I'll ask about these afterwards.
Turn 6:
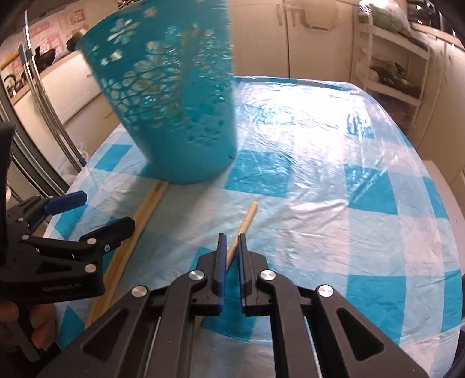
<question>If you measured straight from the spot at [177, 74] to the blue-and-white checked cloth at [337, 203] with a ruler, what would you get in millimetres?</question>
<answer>159 mm</answer>
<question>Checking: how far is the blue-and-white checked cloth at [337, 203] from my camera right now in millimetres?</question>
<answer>142 mm</answer>
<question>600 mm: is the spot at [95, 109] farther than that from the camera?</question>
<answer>yes</answer>
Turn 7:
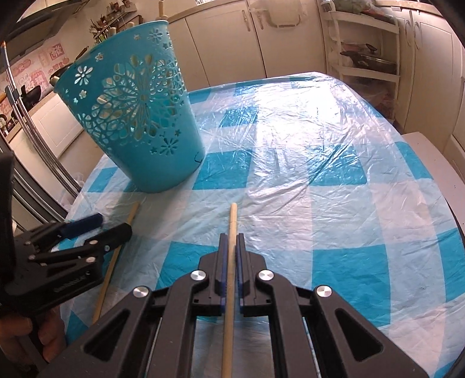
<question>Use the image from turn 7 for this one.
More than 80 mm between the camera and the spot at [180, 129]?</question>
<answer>yes</answer>
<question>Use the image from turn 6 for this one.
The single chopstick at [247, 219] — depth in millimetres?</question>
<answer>144 mm</answer>
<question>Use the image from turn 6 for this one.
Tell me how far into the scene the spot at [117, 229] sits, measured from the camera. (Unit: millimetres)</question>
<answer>119 mm</answer>
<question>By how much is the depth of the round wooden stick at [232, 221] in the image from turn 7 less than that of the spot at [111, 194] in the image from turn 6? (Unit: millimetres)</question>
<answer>45 mm</answer>
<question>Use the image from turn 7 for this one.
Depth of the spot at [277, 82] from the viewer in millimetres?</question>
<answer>317 mm</answer>
